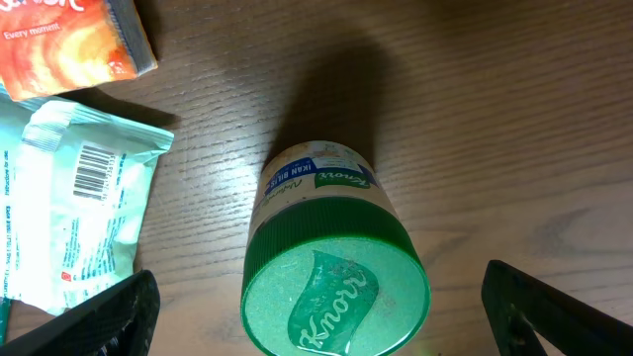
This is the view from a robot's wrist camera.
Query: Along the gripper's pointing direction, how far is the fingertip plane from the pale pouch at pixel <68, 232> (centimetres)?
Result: About 5.2 centimetres
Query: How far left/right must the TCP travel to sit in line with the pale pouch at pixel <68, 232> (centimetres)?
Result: 11.5 centimetres to the left
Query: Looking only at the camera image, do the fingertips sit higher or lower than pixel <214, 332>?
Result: Higher
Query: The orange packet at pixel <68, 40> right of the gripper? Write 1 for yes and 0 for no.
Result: 0
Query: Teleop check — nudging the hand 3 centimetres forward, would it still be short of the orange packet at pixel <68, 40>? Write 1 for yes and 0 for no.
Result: 1
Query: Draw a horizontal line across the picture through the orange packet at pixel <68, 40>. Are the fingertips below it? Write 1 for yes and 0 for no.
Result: 1
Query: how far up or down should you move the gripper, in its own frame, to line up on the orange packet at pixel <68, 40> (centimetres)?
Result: 6.8 centimetres up
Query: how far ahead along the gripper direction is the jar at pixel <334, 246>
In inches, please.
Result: About 0.3 inches
